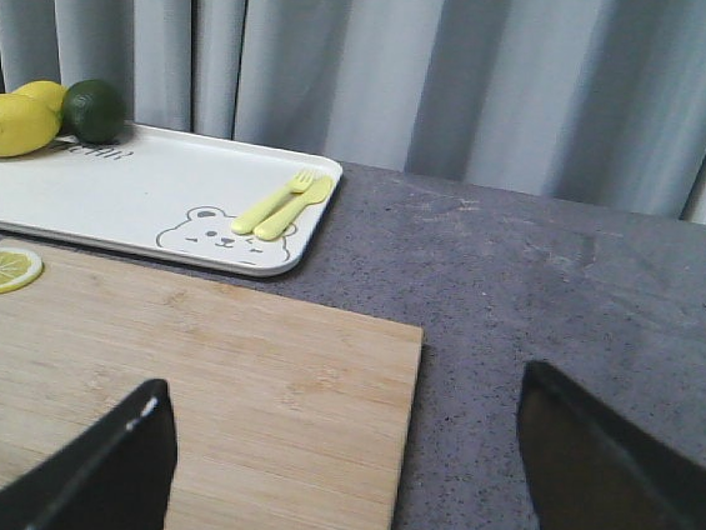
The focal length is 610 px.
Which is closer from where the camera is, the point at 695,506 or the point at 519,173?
the point at 695,506

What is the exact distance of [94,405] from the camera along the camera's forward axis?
333 millimetres

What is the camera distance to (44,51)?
2.609 feet

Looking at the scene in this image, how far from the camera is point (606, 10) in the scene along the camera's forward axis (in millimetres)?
636

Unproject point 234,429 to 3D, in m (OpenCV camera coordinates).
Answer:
(-0.063, 0.088, 0.331)

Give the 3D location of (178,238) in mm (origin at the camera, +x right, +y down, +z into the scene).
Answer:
(-150, -23, 526)

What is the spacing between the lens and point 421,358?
0.430 meters

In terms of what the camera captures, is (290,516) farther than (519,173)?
No

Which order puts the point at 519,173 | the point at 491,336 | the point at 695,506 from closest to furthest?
the point at 695,506 → the point at 491,336 → the point at 519,173

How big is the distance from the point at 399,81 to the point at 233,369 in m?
0.465

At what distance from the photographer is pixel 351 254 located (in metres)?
0.548

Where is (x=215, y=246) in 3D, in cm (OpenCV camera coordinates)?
(-11.7, -1.5, 52.1)

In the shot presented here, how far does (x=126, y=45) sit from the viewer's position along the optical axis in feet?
2.544

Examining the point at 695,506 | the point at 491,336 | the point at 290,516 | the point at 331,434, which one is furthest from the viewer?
the point at 491,336

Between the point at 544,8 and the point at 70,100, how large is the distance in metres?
0.519

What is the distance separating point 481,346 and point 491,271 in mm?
118

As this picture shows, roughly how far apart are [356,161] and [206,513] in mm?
570

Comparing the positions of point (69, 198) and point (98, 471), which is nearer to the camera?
point (98, 471)

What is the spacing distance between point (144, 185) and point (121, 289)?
8.36 inches

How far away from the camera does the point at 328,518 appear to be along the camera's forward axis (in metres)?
0.292

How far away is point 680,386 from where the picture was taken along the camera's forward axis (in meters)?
0.439

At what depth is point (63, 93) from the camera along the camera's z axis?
66.8 centimetres

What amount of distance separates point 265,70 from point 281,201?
0.691 feet
